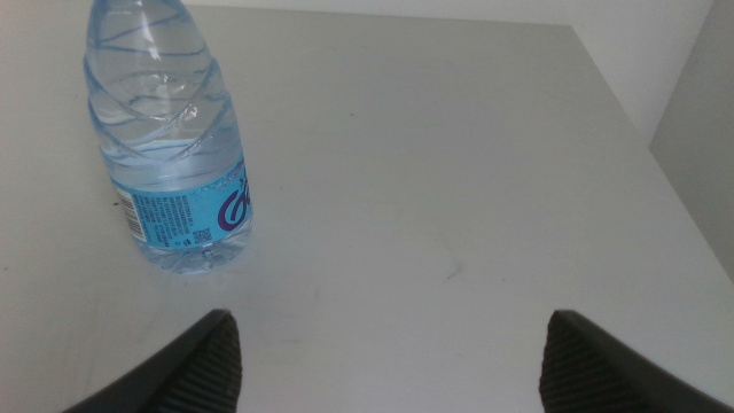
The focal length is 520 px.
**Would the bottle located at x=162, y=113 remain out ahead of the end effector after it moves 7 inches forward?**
Nope

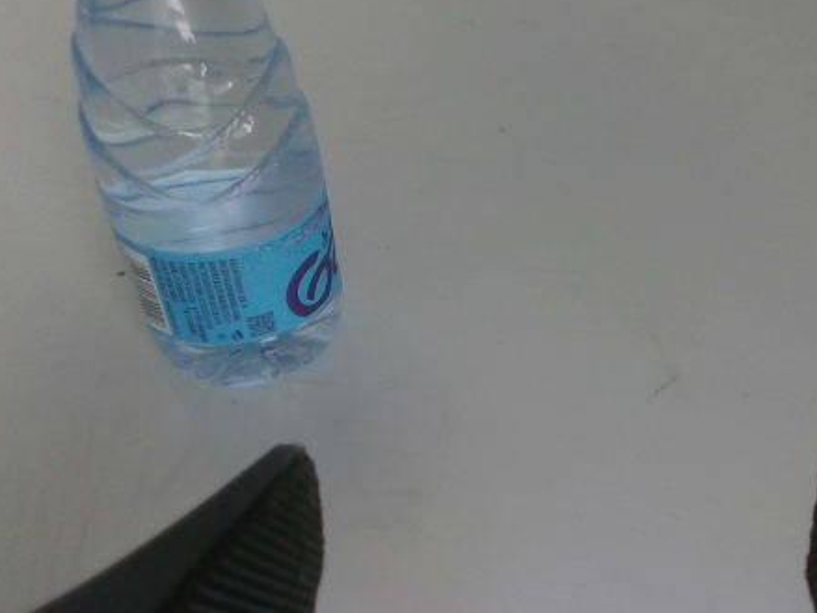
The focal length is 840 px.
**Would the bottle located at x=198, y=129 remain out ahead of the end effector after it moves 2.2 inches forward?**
Yep

